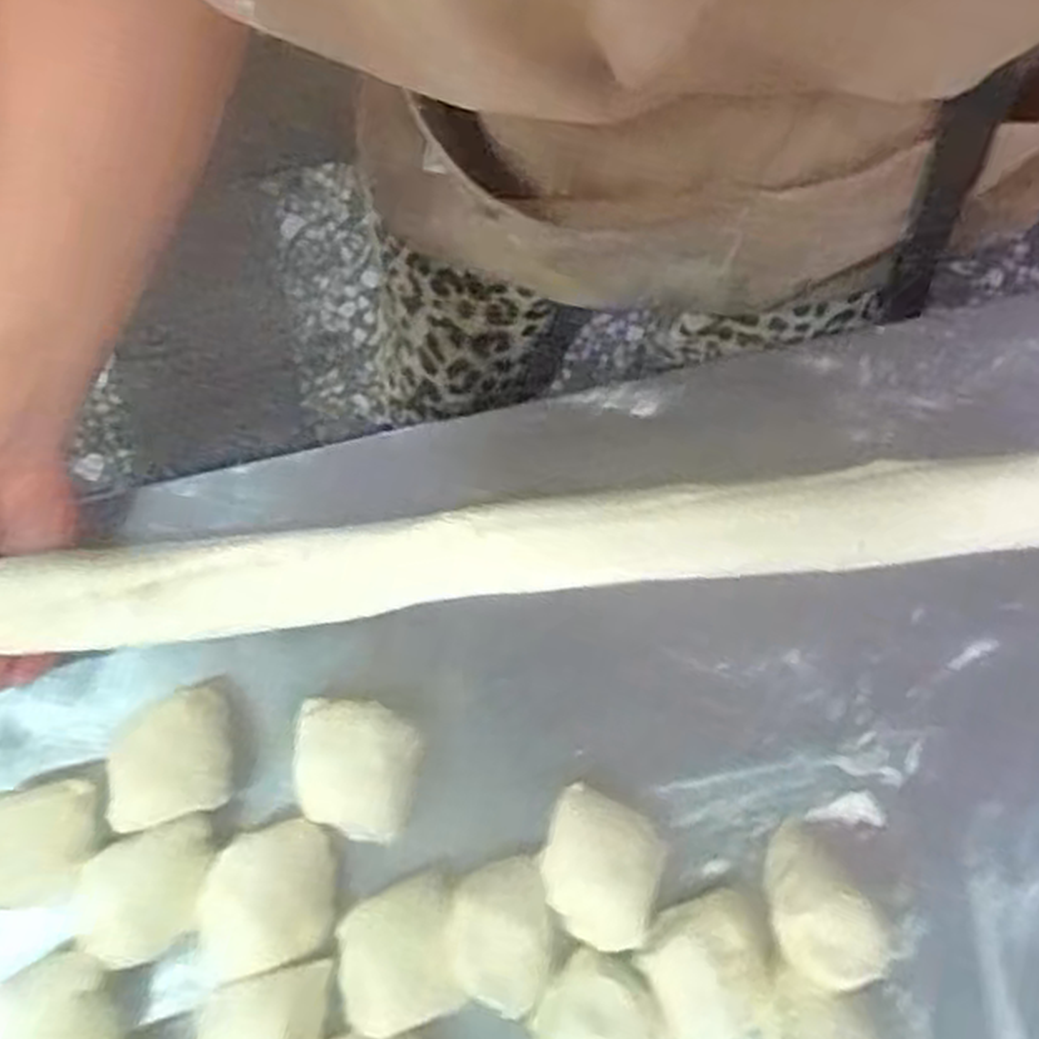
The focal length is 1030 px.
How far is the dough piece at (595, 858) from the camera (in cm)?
41.0
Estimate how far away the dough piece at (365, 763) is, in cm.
41.6
